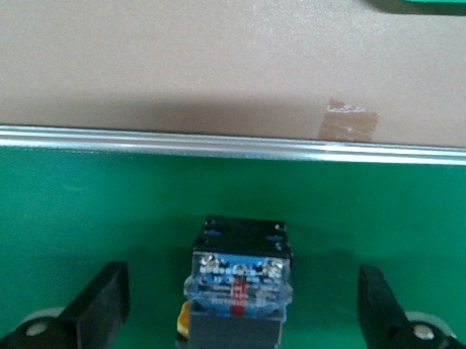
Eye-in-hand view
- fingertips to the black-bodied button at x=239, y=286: 0.038 m
